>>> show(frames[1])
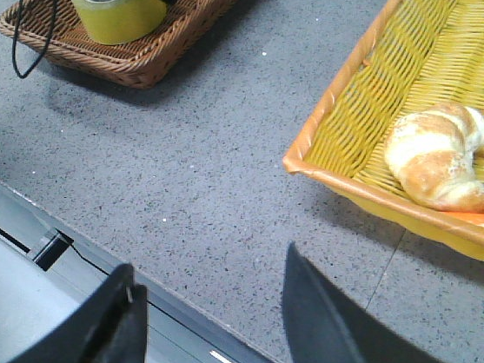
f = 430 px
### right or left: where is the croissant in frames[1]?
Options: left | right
right

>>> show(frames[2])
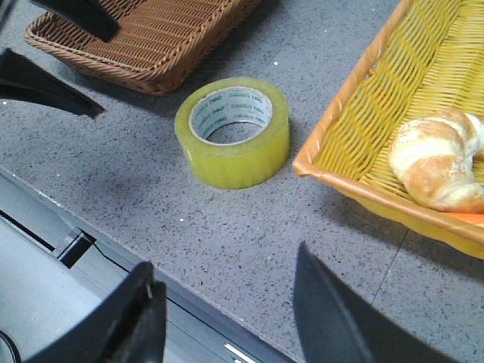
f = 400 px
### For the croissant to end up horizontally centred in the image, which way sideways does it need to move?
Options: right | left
left

